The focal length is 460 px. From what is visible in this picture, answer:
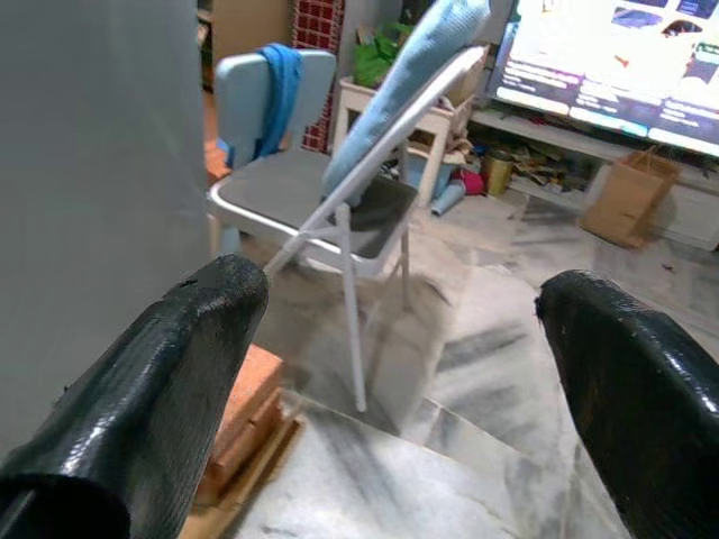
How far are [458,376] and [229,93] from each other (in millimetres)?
867

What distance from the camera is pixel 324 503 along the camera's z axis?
0.87 meters

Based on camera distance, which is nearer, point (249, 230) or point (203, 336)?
point (203, 336)

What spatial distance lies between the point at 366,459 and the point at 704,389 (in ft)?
3.21

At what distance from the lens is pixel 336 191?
2.573 ft

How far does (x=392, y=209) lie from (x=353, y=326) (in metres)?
0.28

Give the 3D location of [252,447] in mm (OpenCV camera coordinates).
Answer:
(-199, 352, 868)

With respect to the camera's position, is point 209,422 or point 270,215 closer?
point 209,422

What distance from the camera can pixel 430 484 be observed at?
933mm

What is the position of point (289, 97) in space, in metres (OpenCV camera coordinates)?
(-0.156, -0.386, 1.056)

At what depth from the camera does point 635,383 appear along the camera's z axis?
0.229ft

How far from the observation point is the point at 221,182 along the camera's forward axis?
0.96 m

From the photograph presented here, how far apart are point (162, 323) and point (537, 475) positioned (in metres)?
1.10

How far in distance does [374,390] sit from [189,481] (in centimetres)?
107.1

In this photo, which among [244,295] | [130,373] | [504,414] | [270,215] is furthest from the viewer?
[504,414]

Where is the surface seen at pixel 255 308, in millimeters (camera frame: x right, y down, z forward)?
(-22, 10, 97)

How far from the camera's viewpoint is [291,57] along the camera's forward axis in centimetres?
103.4

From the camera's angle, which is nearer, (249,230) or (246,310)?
(246,310)

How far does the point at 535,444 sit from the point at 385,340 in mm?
440

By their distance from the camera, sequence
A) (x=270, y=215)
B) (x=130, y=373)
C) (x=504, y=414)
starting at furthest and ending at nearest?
(x=504, y=414)
(x=270, y=215)
(x=130, y=373)

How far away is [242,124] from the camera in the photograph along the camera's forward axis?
101.1cm

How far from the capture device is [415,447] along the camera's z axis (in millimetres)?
995

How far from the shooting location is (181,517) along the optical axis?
0.232ft
